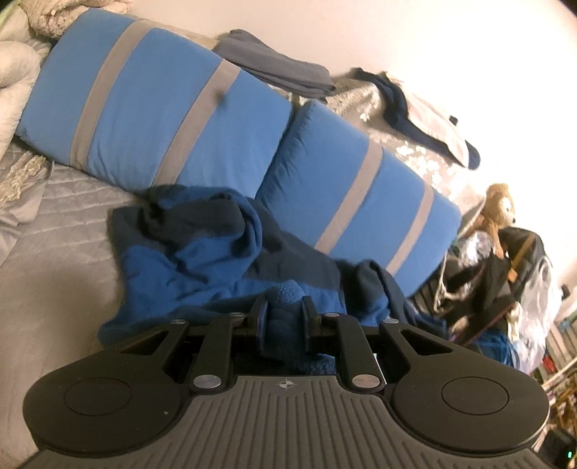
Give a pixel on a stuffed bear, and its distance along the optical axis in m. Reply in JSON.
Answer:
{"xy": [497, 209], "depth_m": 0.837}

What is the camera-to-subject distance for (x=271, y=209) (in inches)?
22.01

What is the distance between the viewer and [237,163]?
0.494 metres

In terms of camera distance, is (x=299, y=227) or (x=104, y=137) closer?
(x=104, y=137)

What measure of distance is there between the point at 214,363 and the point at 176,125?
464 mm

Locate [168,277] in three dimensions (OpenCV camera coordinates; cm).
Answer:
(-18.5, 6.0, 37.2)

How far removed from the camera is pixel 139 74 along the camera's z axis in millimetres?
348

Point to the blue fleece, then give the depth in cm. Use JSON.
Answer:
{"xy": [201, 260], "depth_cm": 40.4}

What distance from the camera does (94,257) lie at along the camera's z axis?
0.338 metres

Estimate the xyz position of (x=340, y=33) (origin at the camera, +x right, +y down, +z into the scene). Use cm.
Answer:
(16.0, -63.0, 61.4)

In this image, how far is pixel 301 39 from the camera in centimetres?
62.4

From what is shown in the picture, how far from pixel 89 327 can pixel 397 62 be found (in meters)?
1.025

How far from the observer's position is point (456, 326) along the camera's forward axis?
0.656 meters

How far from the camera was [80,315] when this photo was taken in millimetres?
266

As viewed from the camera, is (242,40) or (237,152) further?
(242,40)

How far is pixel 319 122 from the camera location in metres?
0.515

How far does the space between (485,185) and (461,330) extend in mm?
641

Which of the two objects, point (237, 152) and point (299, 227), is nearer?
point (237, 152)

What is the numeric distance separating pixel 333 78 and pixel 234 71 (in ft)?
1.316
